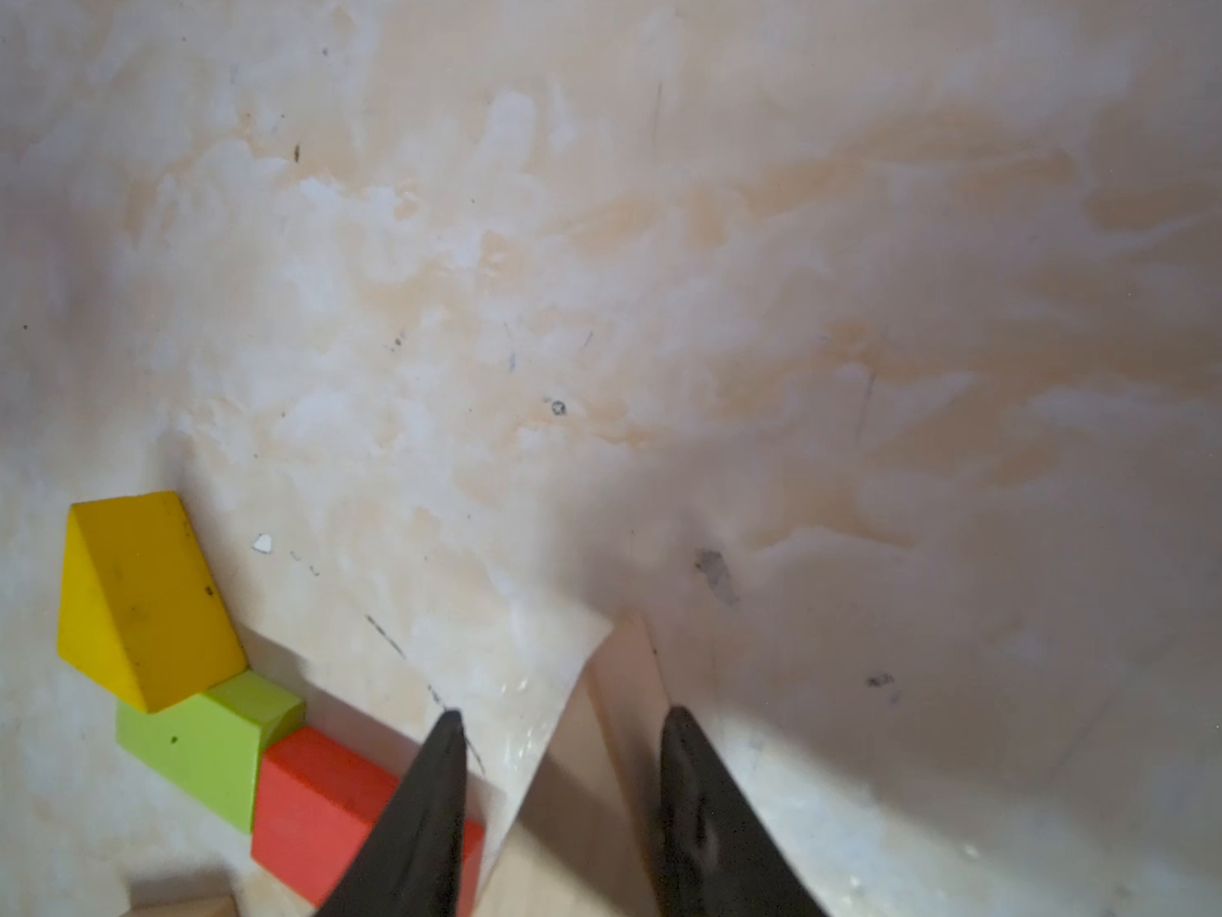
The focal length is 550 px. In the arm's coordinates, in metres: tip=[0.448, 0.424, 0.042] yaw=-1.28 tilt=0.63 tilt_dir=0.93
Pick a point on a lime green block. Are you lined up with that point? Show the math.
Lime green block: pixel (203, 740)
Going straight down, the gripper lands at: (552, 752)
Error right in the image ≈ -0.111 m
Error up in the image ≈ -0.026 m (as if seen from straight overhead; perspective puts the point's pixel above the landing spot)
Image right, in the arm's axes = (cos(yaw), sin(yaw)) = (cos(-1.28), sin(-1.28)) = (0.287, -0.958)
Image up, in the arm's axes = (-sin(yaw), cos(yaw)) = (0.958, 0.287)
Move = error right × image right + error up × image up = -0.111 × (0.287, -0.958) + (-0.026) × (0.958, 0.287) = (-0.057, 0.099) m
Target = tip + move = (0.448, 0.424) + (-0.057, 0.099) = (0.391, 0.523) m
Length of the move = √((-0.057)² + 0.099²) = 0.114 m
Lined up (within 0.02 m)? 0.114 ≥ 0.02, so no
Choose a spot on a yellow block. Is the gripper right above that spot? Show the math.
Yellow block: pixel (148, 637)
Going straight down, the gripper lands at: (552, 752)
Error right in the image ≈ -0.119 m
Error up in the image ≈ 0.002 m
Image right, in the arm's axes = (cos(yaw), sin(yaw)) = (cos(-1.28), sin(-1.28)) = (0.287, -0.958)
Image up, in the arm's axes = (-sin(yaw), cos(yaw)) = (0.958, 0.287)
Move = error right × image right + error up × image up = -0.119 × (0.287, -0.958) + 0.002 × (0.958, 0.287) = (-0.032, 0.115) m
Target = tip + move = (0.448, 0.424) + (-0.032, 0.115) = (0.416, 0.539) m
Length of the move = √((-0.032)² + 0.115²) = 0.119 m
Lined up (within 0.02 m)? 0.119 ≥ 0.02, so no
